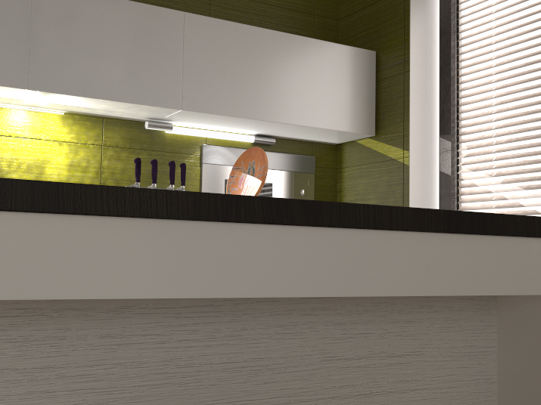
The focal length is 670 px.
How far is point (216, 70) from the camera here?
2.95 metres

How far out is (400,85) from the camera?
328 centimetres

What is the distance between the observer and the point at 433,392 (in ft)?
5.85

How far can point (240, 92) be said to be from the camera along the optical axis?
3.01m

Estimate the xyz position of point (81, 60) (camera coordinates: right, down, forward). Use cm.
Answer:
(-75, -57, 263)

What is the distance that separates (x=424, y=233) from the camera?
4.99ft

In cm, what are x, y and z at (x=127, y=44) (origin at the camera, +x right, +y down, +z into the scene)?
(-59, -65, 274)

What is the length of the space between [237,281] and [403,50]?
7.57 feet

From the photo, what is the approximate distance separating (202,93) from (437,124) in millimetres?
1181

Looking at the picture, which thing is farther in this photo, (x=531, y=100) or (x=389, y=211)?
(x=531, y=100)

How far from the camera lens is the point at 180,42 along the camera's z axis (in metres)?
2.87

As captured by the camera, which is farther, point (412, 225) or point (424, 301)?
point (424, 301)

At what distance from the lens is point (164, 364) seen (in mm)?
1397

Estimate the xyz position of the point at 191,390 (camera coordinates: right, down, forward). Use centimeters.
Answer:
(-17, 40, 143)

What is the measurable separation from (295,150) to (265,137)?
208mm

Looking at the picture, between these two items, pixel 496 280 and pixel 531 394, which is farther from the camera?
pixel 531 394

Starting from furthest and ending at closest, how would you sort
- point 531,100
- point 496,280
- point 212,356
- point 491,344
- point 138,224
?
point 531,100 → point 491,344 → point 496,280 → point 212,356 → point 138,224

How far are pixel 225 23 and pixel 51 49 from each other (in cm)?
80

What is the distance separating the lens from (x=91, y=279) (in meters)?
1.12

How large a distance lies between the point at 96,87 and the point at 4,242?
1.71 metres

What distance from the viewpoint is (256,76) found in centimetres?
305

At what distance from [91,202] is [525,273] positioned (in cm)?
110

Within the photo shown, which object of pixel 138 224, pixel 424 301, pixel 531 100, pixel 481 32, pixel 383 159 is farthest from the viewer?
pixel 531 100
